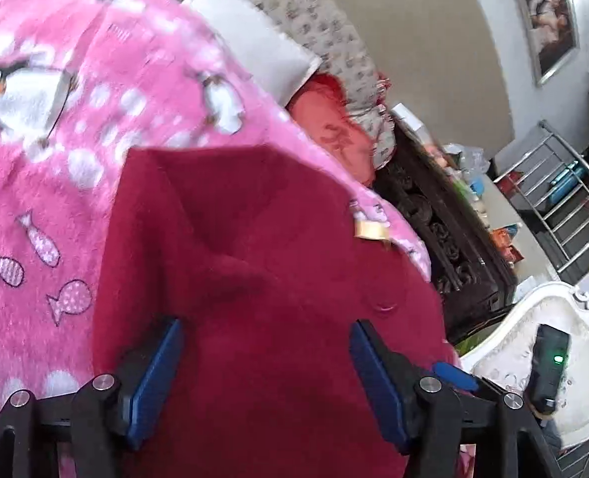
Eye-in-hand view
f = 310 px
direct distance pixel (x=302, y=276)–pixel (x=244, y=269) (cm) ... 5.3
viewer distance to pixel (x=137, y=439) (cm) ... 5.6
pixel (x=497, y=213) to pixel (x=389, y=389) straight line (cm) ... 216.1
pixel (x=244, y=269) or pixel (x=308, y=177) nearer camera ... pixel (x=244, y=269)
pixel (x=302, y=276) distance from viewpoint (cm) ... 19.5
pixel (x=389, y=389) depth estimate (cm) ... 7.6
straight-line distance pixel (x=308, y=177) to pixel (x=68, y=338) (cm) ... 18.0
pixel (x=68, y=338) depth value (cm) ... 7.6
